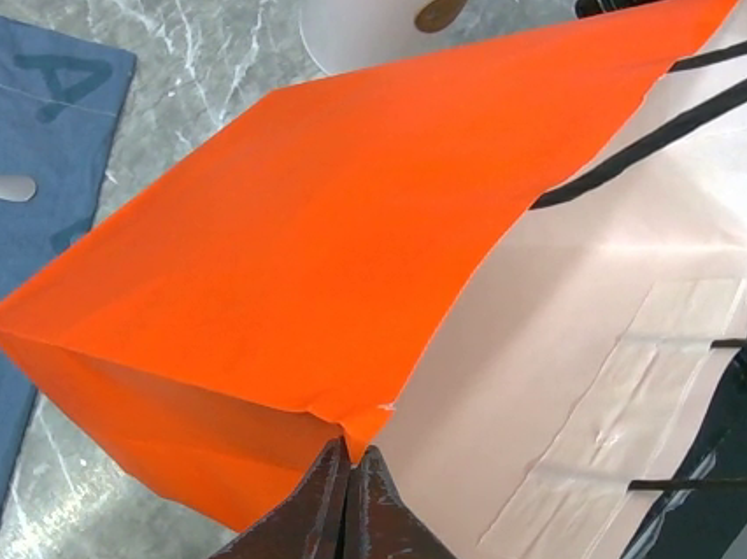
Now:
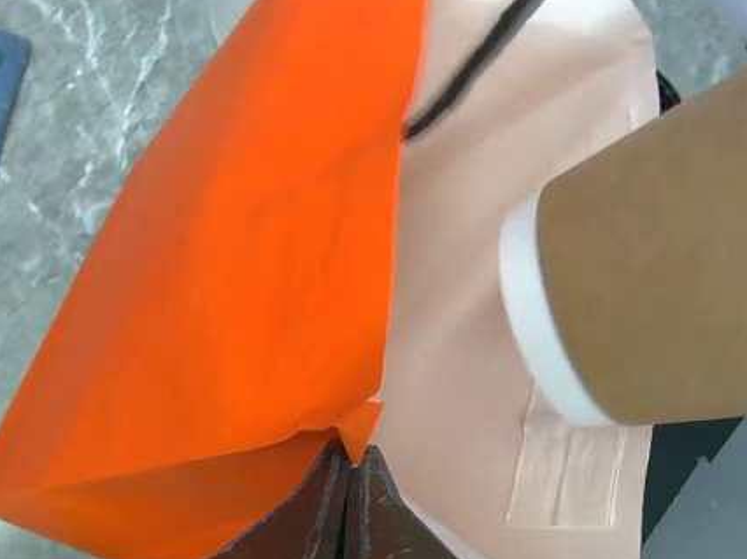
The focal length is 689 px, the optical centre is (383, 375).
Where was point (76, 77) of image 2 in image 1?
[175, 86]
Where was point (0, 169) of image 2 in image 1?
[109, 172]
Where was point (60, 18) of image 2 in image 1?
[163, 32]
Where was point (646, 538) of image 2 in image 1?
[733, 538]
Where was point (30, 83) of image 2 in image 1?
[135, 93]
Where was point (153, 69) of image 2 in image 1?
[245, 75]
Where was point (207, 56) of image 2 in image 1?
[296, 62]
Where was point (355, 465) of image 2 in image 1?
on the gripper
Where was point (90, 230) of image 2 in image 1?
hidden
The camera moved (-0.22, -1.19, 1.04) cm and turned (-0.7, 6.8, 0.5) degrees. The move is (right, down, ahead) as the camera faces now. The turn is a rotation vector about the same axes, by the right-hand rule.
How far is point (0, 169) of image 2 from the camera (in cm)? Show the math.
Match in image 1: (109, 172)
Lens distortion: small
Without the rotation = (109, 172) rotated by (0.7, -6.8, -0.5) degrees = (6, 154)
Parallax in y = 154 − 169 = -15 px
Pixels from centre = 154 − 375 = -221 px
Depth = (focal length × move down − pixels from centre × move ahead) ÷ parallax = (689 × (-1.19) − (-221) × 1.04) ÷ (-15) = (-819.91 − (-229.84)) ÷ (-15) = -590.07 ÷ (-15) = 39.3 cm
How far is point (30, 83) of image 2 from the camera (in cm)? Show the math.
Match in image 1: (135, 93)
Lens distortion: small
Without the rotation = (135, 93) rotated by (0.7, -6.8, -0.5) degrees = (34, 71)
Parallax in y = 71 − 83 = -12 px
Pixels from centre = 71 − 375 = -304 px
Depth = (focal length × move down − pixels from centre × move ahead) ÷ parallax = (689 × (-1.19) − (-304) × 1.04) ÷ (-12) = (-819.91 − (-316.16)) ÷ (-12) = -503.75 ÷ (-12) = 42.0 cm
